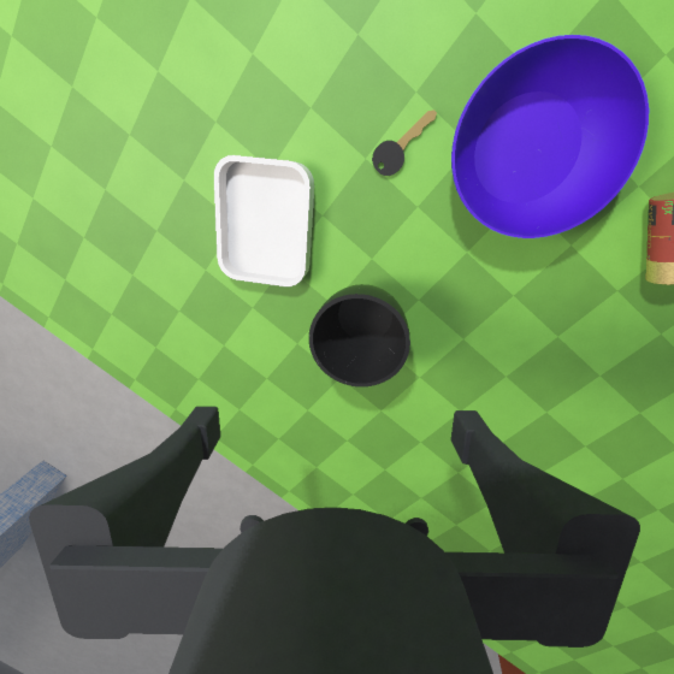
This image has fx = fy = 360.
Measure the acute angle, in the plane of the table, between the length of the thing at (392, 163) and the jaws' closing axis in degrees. 35°.
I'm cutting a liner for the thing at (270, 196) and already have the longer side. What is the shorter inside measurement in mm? 59mm.
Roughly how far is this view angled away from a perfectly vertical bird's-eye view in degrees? 25°.
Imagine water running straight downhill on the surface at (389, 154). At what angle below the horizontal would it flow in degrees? 0°.
